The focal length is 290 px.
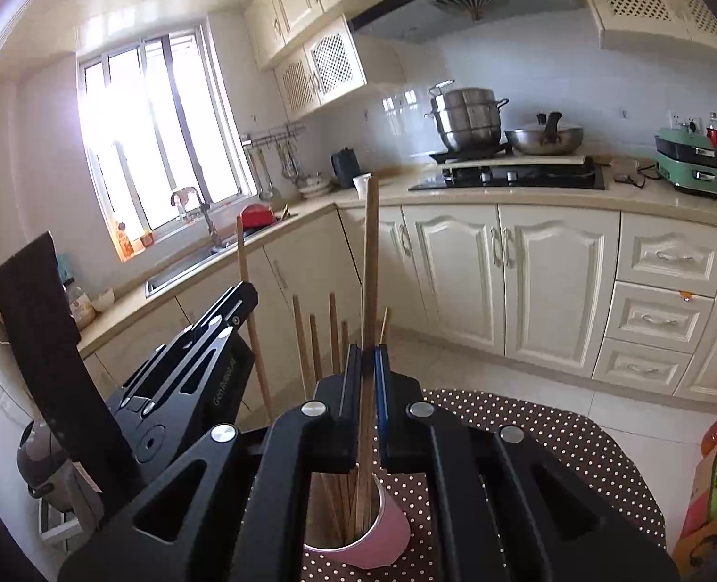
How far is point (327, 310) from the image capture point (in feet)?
4.800

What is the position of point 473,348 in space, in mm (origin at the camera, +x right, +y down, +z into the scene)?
(522, 267, 1244)

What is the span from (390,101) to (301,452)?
1812 millimetres

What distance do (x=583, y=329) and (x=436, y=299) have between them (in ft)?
2.118

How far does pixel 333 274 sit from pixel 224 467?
1.403 metres

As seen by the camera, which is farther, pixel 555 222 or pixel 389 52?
pixel 389 52

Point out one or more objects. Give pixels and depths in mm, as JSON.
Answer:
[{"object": "floor", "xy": [537, 387], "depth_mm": 969}]

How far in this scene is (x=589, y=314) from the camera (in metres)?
0.735

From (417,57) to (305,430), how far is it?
170.3cm

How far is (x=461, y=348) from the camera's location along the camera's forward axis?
129.5 cm

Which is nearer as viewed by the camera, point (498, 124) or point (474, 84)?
point (498, 124)

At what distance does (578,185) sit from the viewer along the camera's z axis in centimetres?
65.6

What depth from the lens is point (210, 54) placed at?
1.229 meters

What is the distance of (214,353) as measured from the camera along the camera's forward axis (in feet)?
0.354

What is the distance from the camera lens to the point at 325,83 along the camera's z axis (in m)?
1.316

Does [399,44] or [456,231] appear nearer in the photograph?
[456,231]

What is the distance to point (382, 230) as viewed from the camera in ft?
4.138

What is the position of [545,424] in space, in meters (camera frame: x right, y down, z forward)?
(0.206, 0.153, 0.251)
